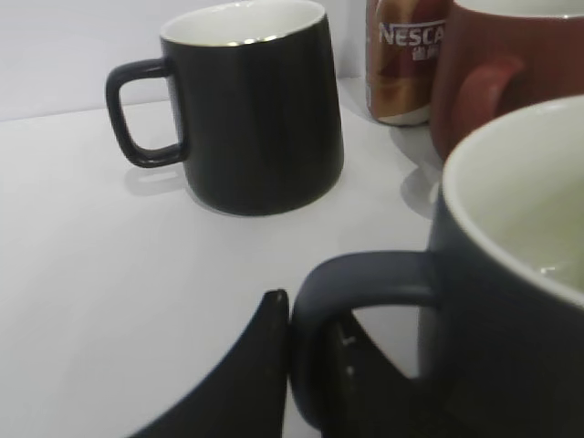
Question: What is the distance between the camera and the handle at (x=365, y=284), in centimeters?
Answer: Relative to the camera, the handle at (x=365, y=284) sits at a depth of 8.9cm.

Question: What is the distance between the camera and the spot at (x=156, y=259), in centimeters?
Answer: Relative to the camera, the spot at (x=156, y=259) sits at a depth of 20.5cm.

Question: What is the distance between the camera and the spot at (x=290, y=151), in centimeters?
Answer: Relative to the camera, the spot at (x=290, y=151) sits at a depth of 21.0cm.

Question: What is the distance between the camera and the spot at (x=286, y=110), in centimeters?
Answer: Relative to the camera, the spot at (x=286, y=110) sits at a depth of 20.1cm.

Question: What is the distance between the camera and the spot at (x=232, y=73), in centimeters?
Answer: Relative to the camera, the spot at (x=232, y=73) sits at a depth of 18.9cm.

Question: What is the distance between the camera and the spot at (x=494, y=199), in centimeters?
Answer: Relative to the camera, the spot at (x=494, y=199) sits at a depth of 10.7cm.

